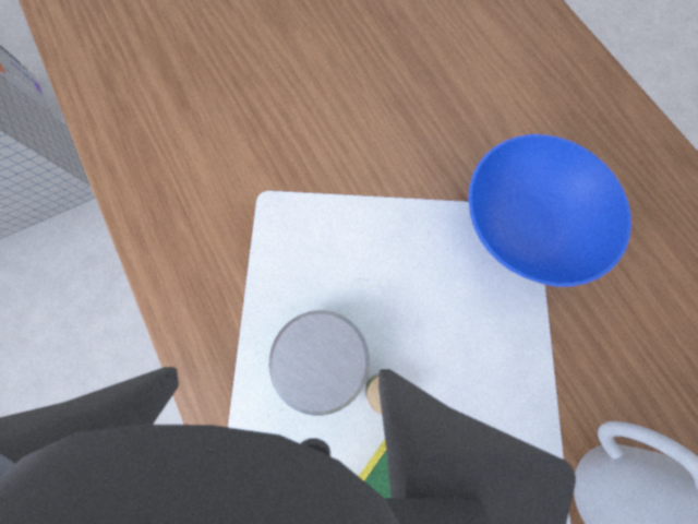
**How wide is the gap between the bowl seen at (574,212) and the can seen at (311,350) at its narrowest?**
13.3 cm

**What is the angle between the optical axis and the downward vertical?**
14 deg

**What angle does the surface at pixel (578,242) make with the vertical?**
46 deg

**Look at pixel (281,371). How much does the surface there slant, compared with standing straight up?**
90 deg

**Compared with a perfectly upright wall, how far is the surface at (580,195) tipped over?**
41 deg

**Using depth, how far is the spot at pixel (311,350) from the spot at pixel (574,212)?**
29.8 cm

